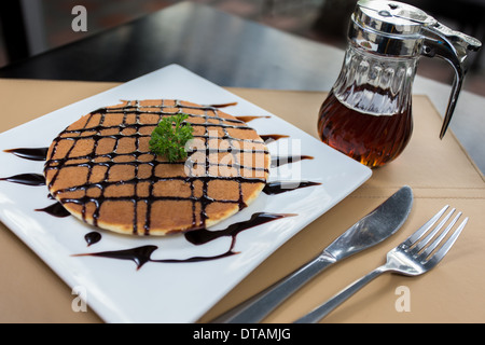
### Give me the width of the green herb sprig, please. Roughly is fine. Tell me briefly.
3 cm or so.

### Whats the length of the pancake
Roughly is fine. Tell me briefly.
Maybe 14 cm.

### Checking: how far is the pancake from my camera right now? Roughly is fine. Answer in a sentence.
The pancake sits about 41 cm away.

